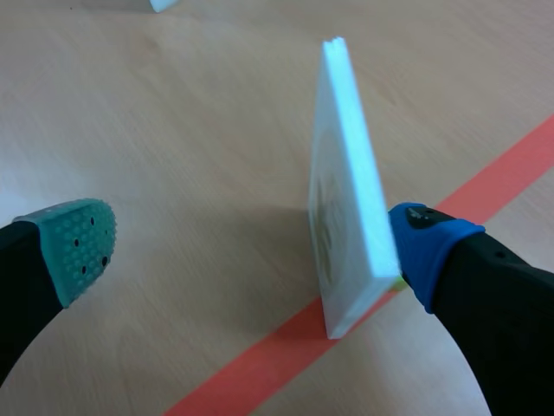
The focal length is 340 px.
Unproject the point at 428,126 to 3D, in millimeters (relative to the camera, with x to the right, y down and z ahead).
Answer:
(81, -44, 188)

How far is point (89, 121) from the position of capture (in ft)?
0.691

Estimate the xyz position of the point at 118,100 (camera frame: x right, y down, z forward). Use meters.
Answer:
(-0.106, -0.068, 0.216)

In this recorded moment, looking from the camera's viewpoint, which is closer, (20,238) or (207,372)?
(20,238)

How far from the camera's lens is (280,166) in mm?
185

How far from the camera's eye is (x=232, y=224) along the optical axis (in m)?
0.173

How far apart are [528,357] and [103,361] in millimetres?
160

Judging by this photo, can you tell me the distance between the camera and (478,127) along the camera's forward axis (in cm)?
18.5

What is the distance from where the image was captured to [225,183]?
0.184 metres

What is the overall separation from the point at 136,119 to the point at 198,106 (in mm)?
39

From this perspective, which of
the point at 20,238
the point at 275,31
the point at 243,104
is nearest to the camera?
the point at 20,238

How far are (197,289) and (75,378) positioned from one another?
6.5 cm

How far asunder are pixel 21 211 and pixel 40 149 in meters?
0.041

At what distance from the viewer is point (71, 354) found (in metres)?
0.153

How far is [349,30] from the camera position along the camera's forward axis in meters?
0.224

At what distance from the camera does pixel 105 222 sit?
11.0 centimetres

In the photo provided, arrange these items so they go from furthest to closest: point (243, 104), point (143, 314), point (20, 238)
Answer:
point (243, 104) → point (143, 314) → point (20, 238)

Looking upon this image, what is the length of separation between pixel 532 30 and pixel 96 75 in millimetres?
285

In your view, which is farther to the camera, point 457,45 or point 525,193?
point 457,45

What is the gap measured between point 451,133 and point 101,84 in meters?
0.221

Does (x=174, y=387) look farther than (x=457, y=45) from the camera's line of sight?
No

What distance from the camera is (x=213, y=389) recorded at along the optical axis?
0.468 ft

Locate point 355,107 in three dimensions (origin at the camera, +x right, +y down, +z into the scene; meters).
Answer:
(0.016, -0.022, 0.076)
